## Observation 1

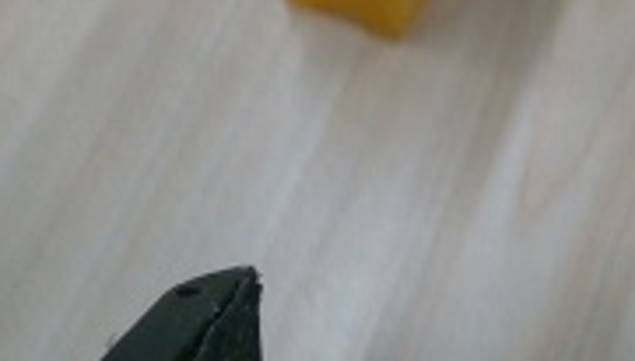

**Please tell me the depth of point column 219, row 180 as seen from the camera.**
15.1 centimetres

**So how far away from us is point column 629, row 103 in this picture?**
14.0 centimetres

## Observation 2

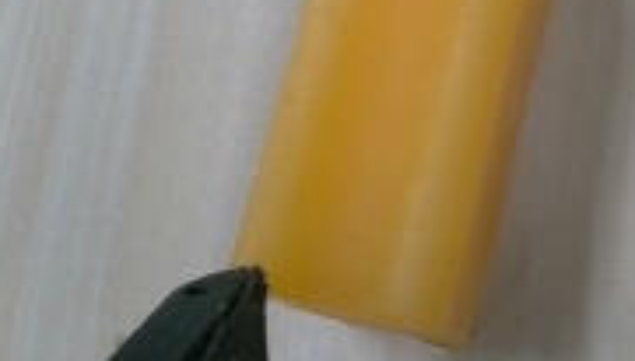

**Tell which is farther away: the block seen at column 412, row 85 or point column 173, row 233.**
point column 173, row 233

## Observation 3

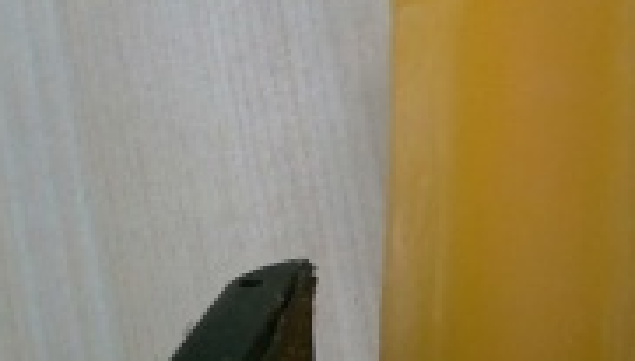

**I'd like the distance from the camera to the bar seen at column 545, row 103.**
6.2 centimetres

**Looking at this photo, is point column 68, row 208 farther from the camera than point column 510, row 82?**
yes

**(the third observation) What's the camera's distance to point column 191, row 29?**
15.7 centimetres

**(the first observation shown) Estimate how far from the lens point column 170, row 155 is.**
15.5 centimetres

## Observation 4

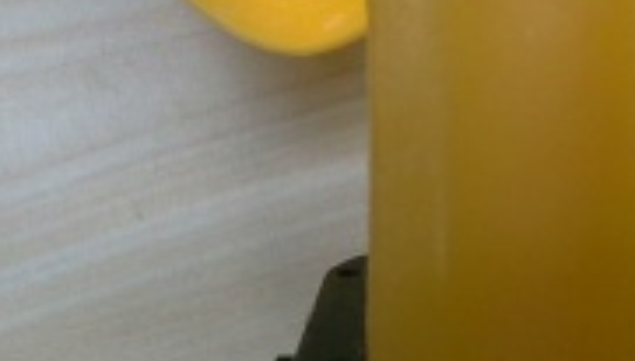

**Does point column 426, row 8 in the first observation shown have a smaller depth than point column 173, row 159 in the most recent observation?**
yes

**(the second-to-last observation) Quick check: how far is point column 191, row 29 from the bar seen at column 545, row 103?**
10.7 centimetres

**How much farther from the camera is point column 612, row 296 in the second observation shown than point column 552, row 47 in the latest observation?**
9.5 centimetres

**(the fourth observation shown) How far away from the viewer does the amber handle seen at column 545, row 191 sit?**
6.1 centimetres

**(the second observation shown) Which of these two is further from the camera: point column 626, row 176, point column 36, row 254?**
point column 36, row 254

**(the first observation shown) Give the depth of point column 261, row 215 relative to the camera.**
14.6 centimetres

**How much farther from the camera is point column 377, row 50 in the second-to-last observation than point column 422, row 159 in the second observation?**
2.4 centimetres

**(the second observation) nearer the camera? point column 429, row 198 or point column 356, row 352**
point column 429, row 198

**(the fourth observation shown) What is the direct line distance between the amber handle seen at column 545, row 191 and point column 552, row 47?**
1.2 centimetres

